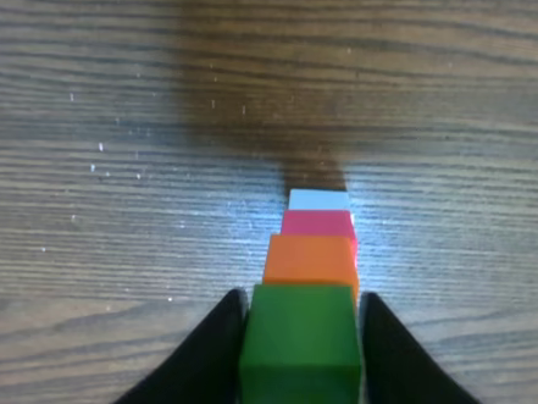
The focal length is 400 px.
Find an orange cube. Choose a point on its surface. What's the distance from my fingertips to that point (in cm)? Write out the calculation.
Where the fingertips would meet: at (303, 311), depth: about 9.9 cm
Orange cube: at (308, 259), depth: about 11.3 cm
Ahead = object depth - fingertip depth = 11.3 - 9.9 = 1.4 cm
Right of the fingertips: about 0.1 cm
Down from the fingertips: about -1.1 cm
Distance = sqrt(ahead^2 + right^2 + down^2) = sqrt(1.4^2 + 0.1^2 + (-1.1)^2) = 1.8 cm
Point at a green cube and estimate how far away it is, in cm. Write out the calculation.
Position in the image: (299, 363)
Opposite edges: (244, 344), (358, 344)
Size in pixels = 358 - 244 = 114 px
Physical size: about 2.1 cm
Depth = focal length * physical size / size in pixels = 400 * 2.1 / 114 = 7.4 cm
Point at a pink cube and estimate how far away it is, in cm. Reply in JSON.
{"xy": [316, 222], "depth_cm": 14.4}
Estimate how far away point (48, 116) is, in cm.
17.3
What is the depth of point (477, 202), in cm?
18.4
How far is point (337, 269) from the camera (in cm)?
10.9
